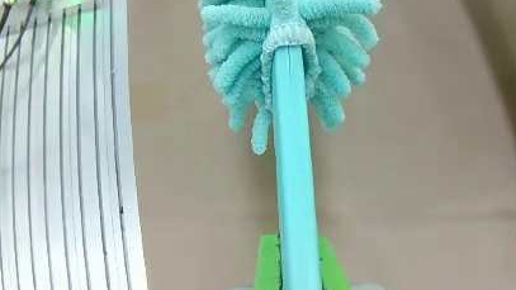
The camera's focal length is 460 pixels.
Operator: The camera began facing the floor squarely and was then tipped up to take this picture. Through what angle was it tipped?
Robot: 19 deg
